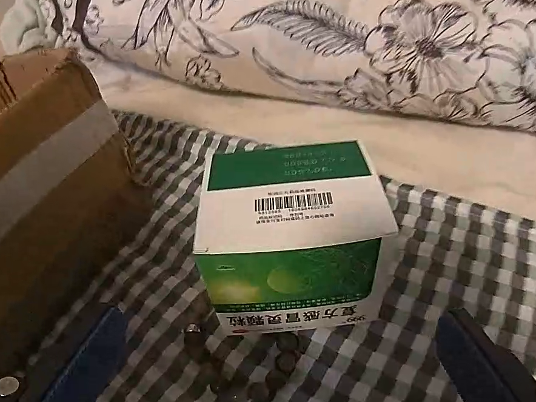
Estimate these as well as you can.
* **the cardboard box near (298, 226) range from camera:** 16.5 centimetres
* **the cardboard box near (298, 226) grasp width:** 9.0 centimetres
